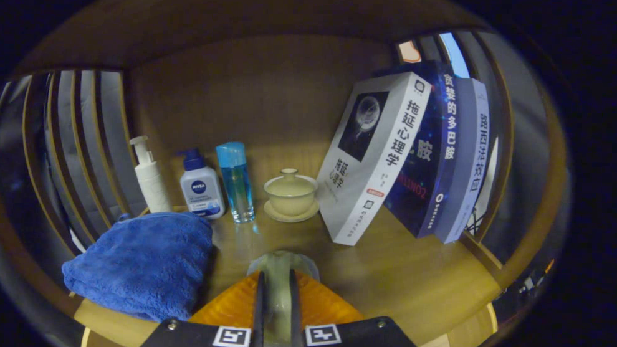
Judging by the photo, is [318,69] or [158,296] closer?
[158,296]

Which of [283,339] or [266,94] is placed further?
[266,94]

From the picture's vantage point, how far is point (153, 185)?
0.27 m

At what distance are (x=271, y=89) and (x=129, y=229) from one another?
1.078 ft

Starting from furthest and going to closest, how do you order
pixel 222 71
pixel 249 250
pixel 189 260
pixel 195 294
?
1. pixel 222 71
2. pixel 249 250
3. pixel 189 260
4. pixel 195 294

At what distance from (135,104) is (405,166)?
49.5 cm

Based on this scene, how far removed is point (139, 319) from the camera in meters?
0.10

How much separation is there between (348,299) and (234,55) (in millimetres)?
437

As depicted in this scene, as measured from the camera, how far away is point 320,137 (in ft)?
1.22

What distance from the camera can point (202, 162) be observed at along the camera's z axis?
281mm

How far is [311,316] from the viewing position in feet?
0.23

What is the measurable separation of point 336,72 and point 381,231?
31.7cm

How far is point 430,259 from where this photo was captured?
0.661ft

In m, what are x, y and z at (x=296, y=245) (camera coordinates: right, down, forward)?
(-0.013, 0.104, 0.244)

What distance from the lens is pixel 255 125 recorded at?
34.2cm

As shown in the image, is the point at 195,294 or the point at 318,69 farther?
the point at 318,69

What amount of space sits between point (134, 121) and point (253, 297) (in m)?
0.41

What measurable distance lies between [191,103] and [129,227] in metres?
0.26

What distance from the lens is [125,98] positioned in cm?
24.5

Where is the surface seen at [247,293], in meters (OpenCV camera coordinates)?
(-0.033, 0.078, 0.094)

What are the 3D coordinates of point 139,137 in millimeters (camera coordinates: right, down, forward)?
(-254, -74, 233)

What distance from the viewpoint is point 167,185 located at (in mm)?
335

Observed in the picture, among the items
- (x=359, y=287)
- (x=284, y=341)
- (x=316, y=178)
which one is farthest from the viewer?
(x=316, y=178)
